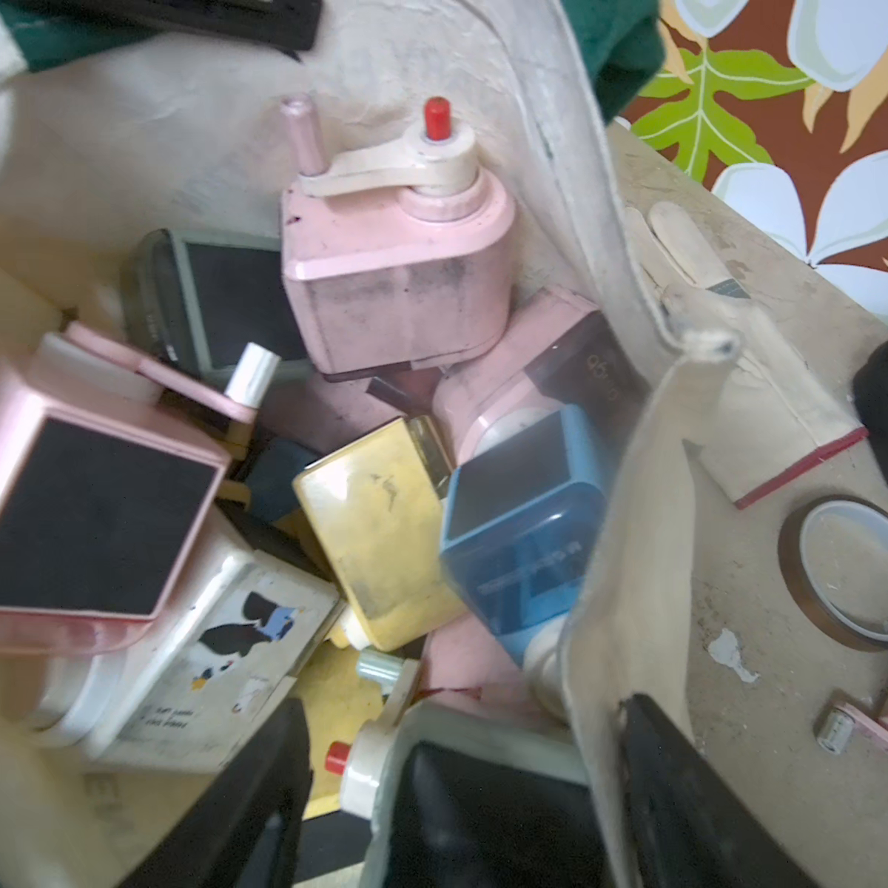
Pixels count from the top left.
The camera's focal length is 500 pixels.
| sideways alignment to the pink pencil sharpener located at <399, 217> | 2.4 centimetres to the left |
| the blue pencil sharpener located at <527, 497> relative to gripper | 1.8 centimetres to the right, 0.7 centimetres up, 6.5 centimetres forward |
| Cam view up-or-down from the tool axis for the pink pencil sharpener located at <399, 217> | up |
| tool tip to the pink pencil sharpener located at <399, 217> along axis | 12.5 centimetres |
